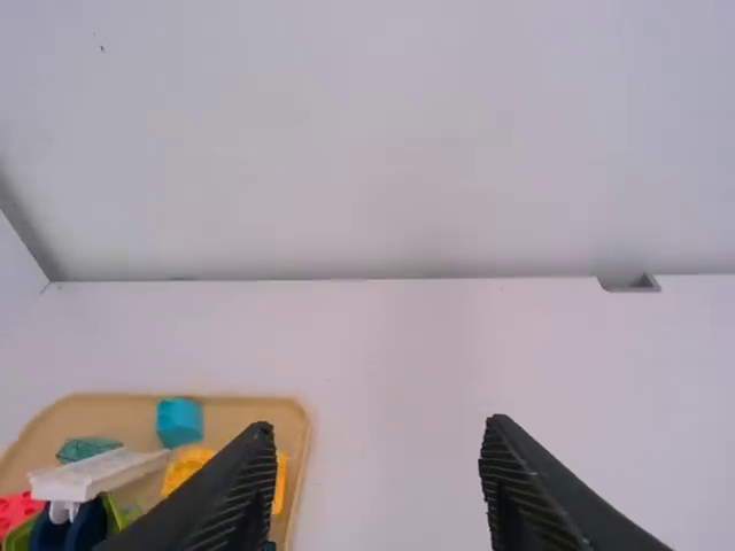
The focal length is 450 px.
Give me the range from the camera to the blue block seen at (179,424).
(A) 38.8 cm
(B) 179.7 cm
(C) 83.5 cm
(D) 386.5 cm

(A)

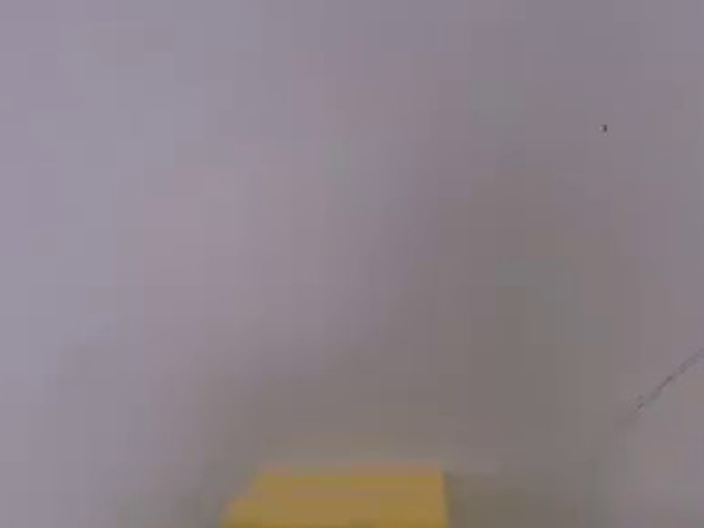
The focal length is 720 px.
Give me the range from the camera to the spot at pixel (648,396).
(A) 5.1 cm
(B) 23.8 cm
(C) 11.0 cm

(C)

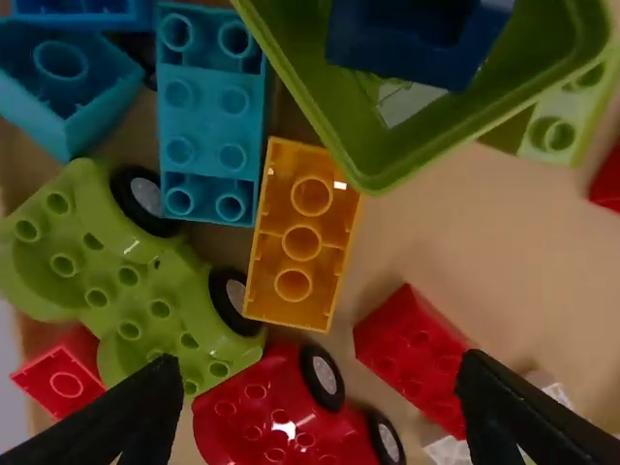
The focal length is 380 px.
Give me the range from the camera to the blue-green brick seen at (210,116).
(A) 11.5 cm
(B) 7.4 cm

(A)

